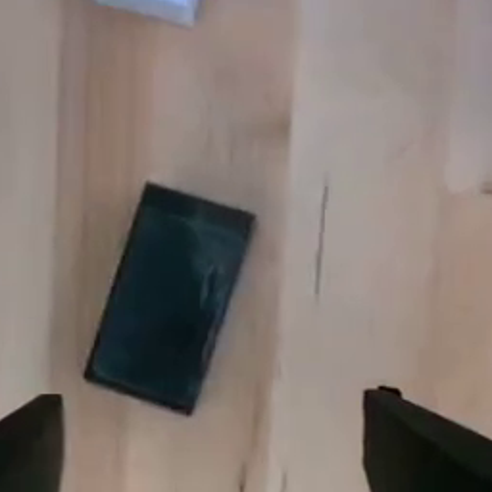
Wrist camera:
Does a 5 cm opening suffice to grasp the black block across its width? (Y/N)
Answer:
Y
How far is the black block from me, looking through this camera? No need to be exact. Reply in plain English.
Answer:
Depth: 18 cm.
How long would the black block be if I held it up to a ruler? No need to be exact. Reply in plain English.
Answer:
That's around 6 cm.
